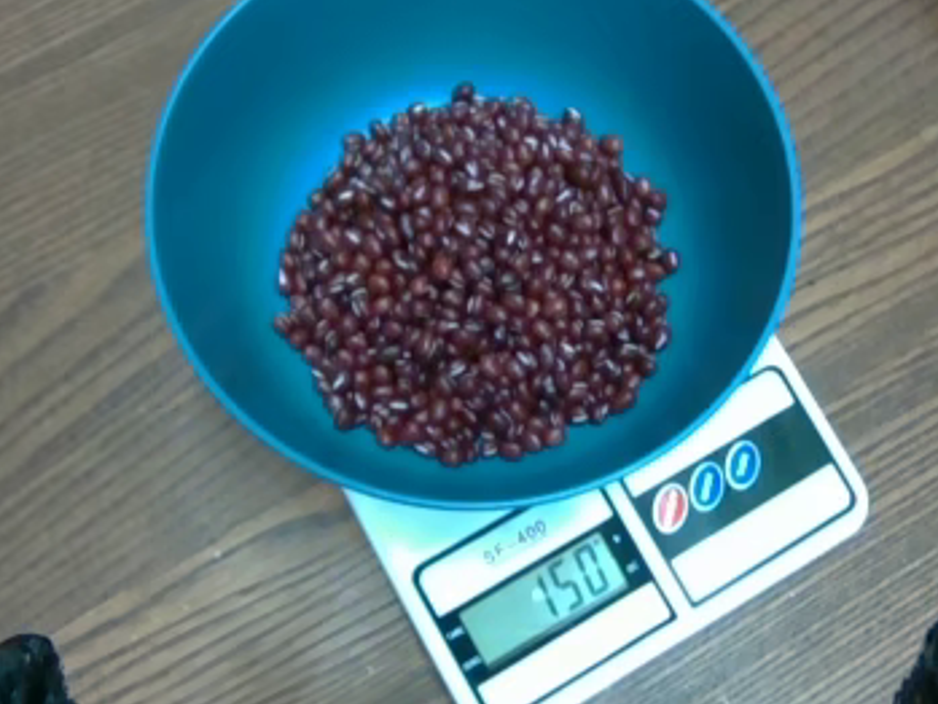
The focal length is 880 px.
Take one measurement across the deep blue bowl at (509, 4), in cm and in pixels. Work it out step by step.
True size ≈ 16.6 cm
Edge pixels: (149, 210), (799, 210)
Apparent size = 799 - 149 = 650 px
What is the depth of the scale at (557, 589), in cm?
29.3
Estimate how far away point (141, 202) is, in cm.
33.2
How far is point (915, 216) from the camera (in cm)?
33.8
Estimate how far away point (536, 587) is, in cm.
27.9
